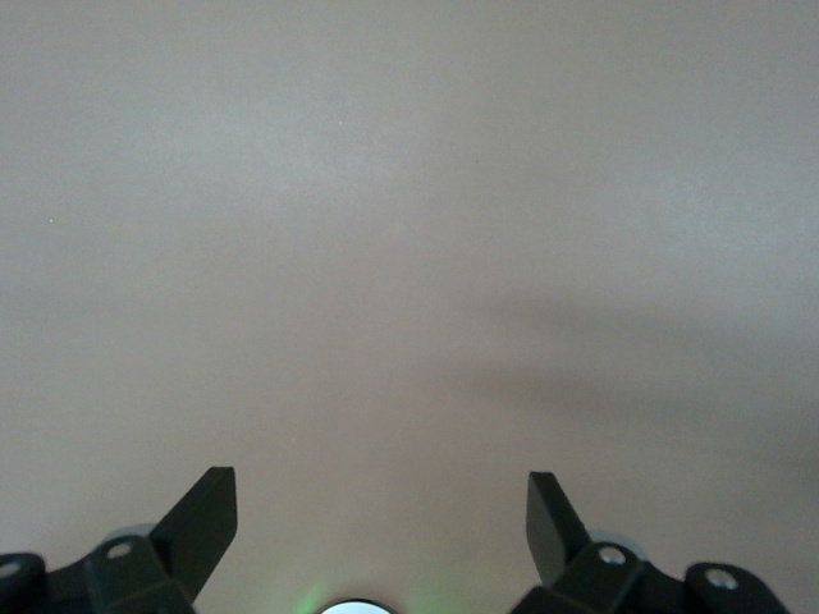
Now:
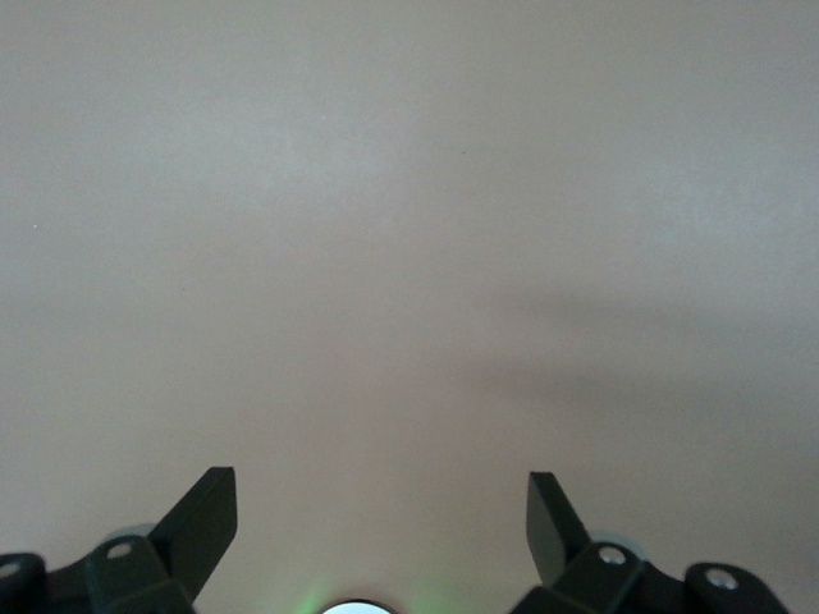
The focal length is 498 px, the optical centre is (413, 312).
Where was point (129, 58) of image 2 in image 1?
[151, 57]
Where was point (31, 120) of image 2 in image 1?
[51, 116]
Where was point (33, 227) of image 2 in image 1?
[49, 220]
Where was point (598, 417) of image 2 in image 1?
[600, 424]
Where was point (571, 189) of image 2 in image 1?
[581, 201]
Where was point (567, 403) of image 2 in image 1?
[571, 410]
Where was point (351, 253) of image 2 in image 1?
[363, 257]
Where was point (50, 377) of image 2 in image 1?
[59, 371]
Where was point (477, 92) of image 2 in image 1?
[493, 103]
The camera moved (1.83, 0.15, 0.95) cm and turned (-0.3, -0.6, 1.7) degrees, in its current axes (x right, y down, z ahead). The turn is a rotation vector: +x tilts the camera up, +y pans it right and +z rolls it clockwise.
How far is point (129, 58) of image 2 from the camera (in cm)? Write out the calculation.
In image 1: (151, 57)
Lens distortion: small
With the camera's turn undone = (151, 57) rotated by (0.3, 0.6, -1.7) degrees = (149, 63)
Disparity in x = 149 − 129 = 20 px
Pixels from centre = 149 − 413 = -264 px
Depth = (focal length × move right − pixels from centre × move ahead) / disparity = (498 × 1.83 − (-264) × 0.95) / 20 = (911.34 − (-250.8)) / 20 = 1162.14 / 20 = 58.1 cm
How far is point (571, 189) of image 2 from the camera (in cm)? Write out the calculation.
In image 1: (581, 201)
Lens distortion: small
With the camera's turn undone = (581, 201) rotated by (0.3, 0.6, -1.7) degrees = (584, 193)
Disparity in x = 584 − 571 = 13 px
Pixels from centre = 584 − 413 = 171 px
Depth = (focal length × move right − pixels from centre × move ahead) / disparity = (498 × 1.83 − 171 × 0.95) / 13 = (911.34 − 162.45) / 13 = 748.89 / 13 = 57.6 cm
